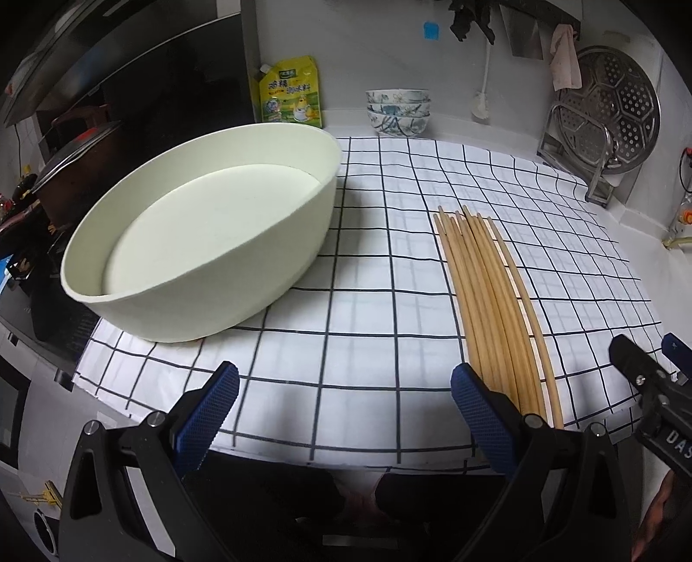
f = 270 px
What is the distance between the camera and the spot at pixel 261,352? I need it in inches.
about 6.7in
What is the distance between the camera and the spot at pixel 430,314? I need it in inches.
about 7.4in
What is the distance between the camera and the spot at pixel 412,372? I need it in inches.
about 6.3in
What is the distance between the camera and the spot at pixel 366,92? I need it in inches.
about 14.7in
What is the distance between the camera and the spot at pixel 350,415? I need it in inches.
about 5.6in
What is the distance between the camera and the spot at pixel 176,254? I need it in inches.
about 8.1in
